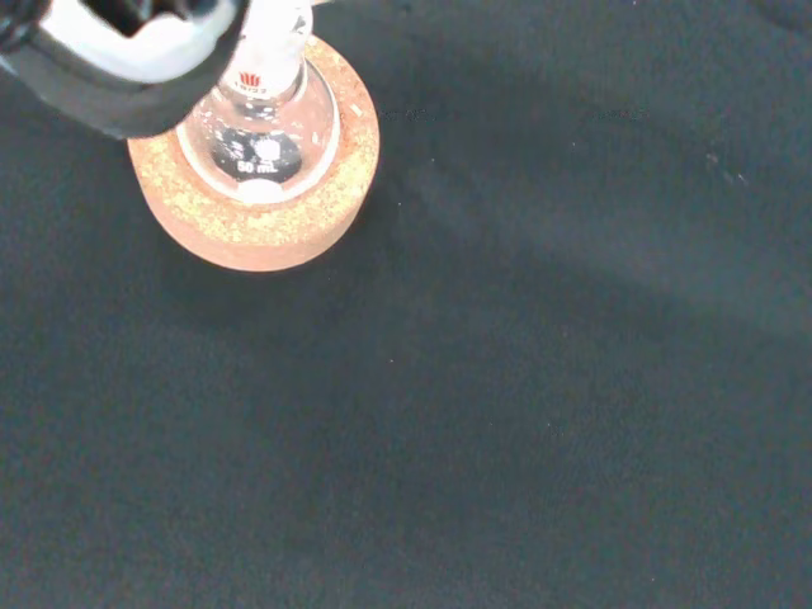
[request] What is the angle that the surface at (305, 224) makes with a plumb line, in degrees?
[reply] 82
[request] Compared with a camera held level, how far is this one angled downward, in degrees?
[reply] 73
